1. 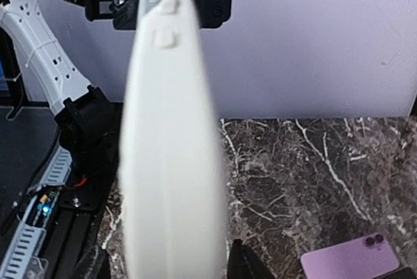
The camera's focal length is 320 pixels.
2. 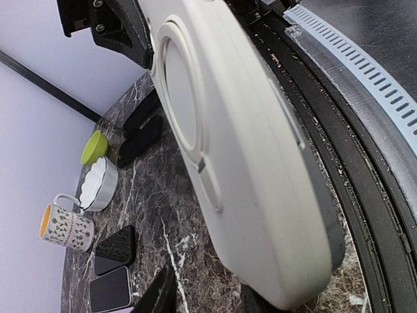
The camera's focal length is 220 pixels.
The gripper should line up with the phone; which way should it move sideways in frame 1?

right

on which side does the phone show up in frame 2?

left

